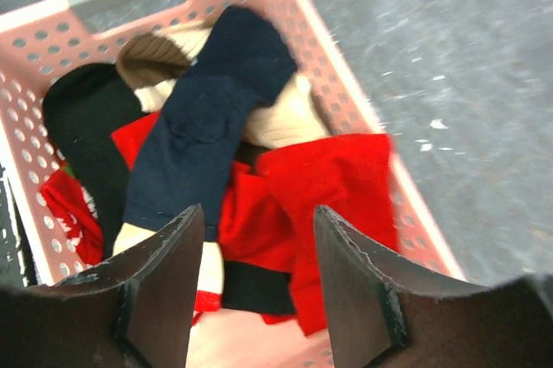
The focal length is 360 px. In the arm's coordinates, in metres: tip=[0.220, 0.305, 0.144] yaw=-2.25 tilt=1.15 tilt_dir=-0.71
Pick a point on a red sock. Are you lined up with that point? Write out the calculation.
Red sock: at (62, 191)
Where the gripper would land, going straight down: (251, 229)
Offset right in the picture ≈ -0.120 m
Offset up in the picture ≈ 0.023 m
Picture right, in the arm's axes = (cos(yaw), sin(yaw)) = (cos(-2.25), sin(-2.25)) = (-0.628, -0.778)
Picture up, in the arm's axes = (-sin(yaw), cos(yaw)) = (0.778, -0.628)
Move = offset right × picture right + offset up × picture up = -0.120 × (-0.628, -0.778) + 0.023 × (0.778, -0.628) = (0.093, 0.079) m
New position = tip + move = (0.220, 0.305) + (0.093, 0.079) = (0.313, 0.384) m
Length of the move = √(0.093² + 0.079²) = 0.122 m
Lined up (within 0.02 m)? 0.122 ≥ 0.02, so no
